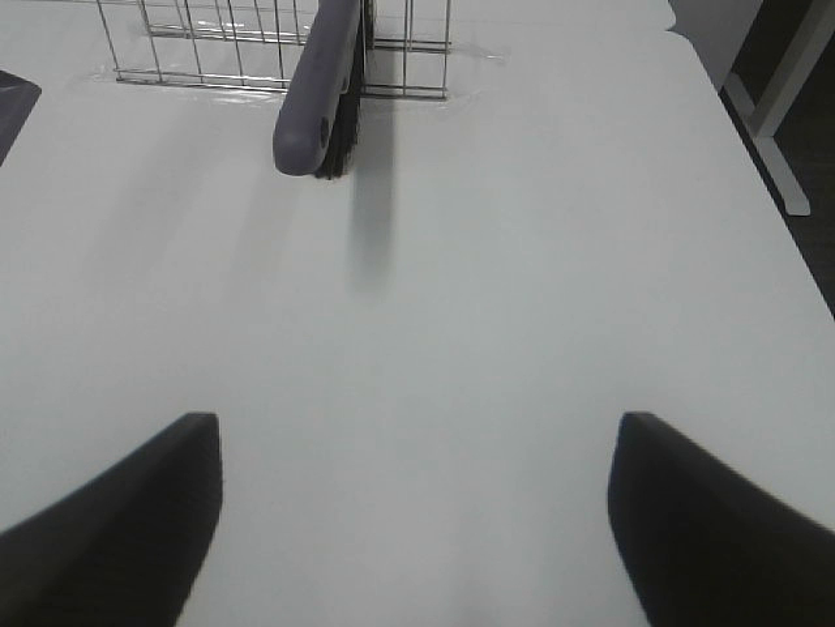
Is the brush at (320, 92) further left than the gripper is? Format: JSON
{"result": true}

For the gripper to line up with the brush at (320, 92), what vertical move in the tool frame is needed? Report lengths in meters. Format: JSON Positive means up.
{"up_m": 0.045}

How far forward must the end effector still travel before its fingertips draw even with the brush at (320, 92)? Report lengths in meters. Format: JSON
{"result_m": 0.292}

